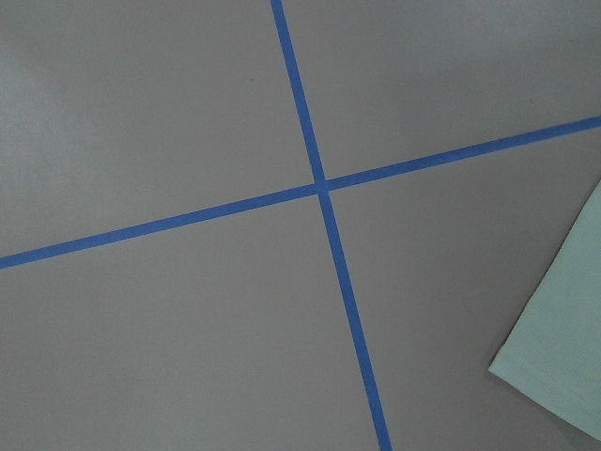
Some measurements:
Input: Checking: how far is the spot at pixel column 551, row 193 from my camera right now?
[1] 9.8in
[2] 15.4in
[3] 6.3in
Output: 2
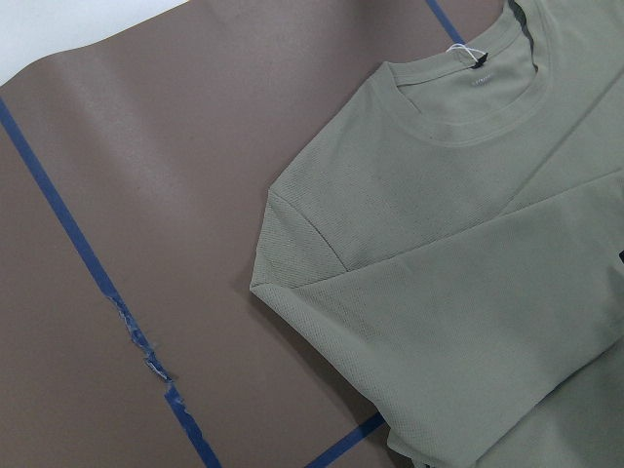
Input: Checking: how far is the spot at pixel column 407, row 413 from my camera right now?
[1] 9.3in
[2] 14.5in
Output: 2
